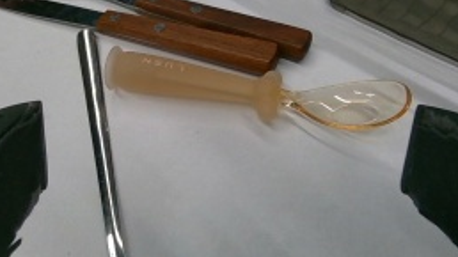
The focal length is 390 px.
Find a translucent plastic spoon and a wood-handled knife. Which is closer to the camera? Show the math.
Translucent plastic spoon: at (226, 85), depth ≈ 16.9 cm
Wood-handled knife: at (146, 29), depth ≈ 19.8 cm
Depths: 16.9 < 19.8
Closer to the camera: translucent plastic spoon
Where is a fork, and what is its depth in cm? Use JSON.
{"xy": [164, 7], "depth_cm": 20.9}
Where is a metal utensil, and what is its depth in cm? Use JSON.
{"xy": [100, 140], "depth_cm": 16.7}
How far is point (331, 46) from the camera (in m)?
0.192
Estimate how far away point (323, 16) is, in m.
0.206
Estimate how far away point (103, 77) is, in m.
0.191
